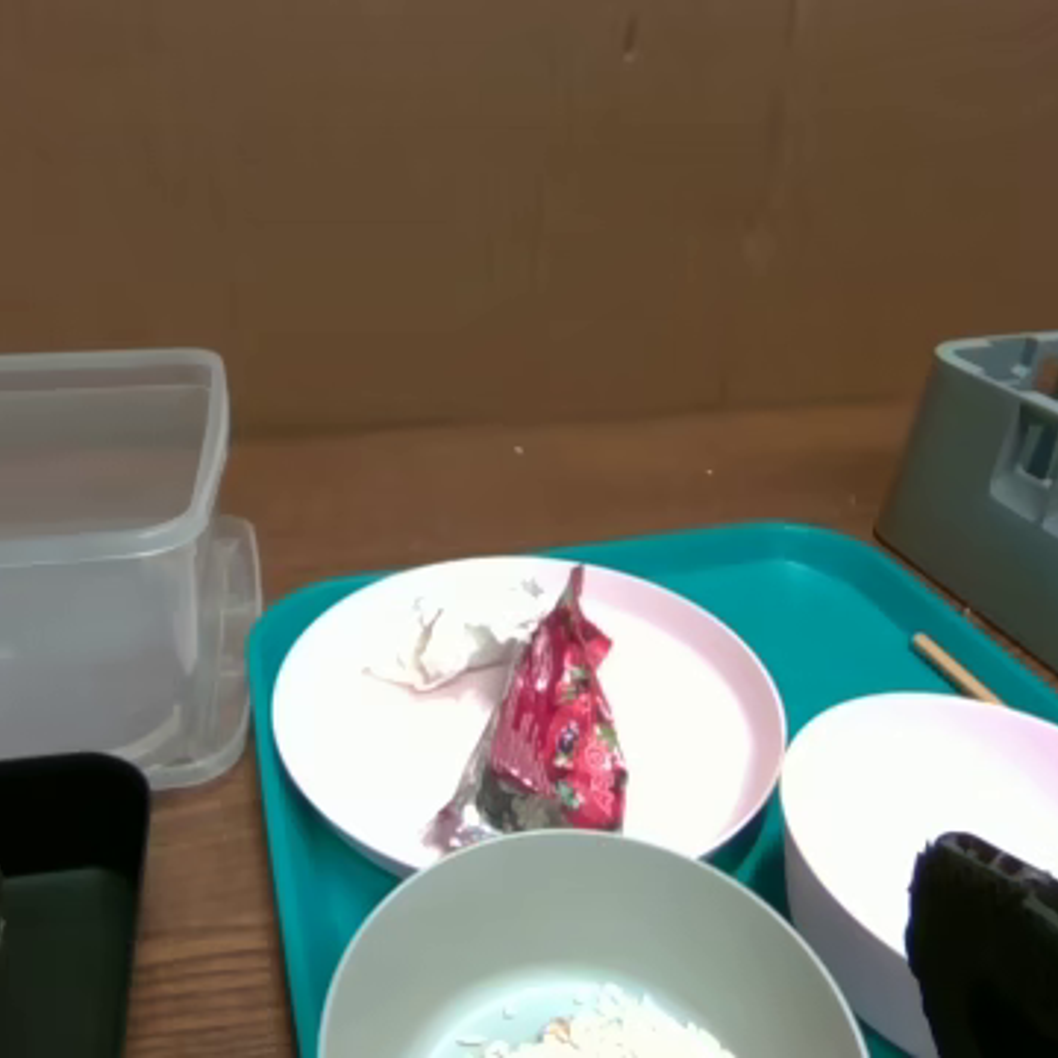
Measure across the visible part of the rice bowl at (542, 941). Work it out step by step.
Physical span ≈ 11.1 cm
Edge pixels: (351, 944), (806, 944)
Apparent span = 806 − 351 = 455 px
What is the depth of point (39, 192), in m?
0.523
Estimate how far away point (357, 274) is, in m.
0.576
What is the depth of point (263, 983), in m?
0.276
